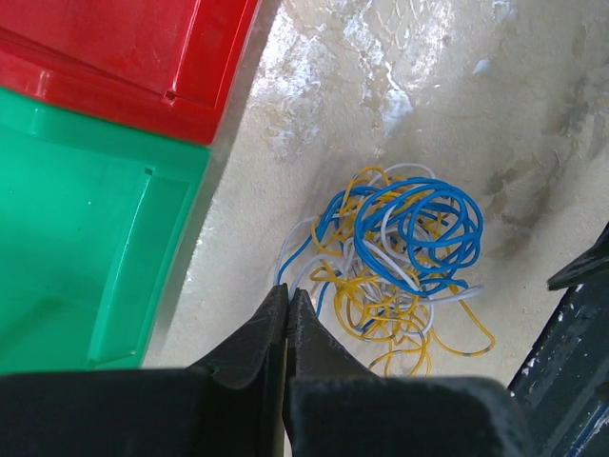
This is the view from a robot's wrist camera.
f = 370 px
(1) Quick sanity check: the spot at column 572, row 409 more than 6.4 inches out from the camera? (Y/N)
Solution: Y.
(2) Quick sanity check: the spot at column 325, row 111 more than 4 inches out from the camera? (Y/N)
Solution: Y.
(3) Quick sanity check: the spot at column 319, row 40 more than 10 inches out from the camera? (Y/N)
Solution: N.
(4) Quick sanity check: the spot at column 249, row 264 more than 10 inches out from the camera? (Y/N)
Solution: N.
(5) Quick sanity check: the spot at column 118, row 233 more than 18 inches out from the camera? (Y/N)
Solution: N.
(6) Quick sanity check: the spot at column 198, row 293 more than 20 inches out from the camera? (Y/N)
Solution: N.
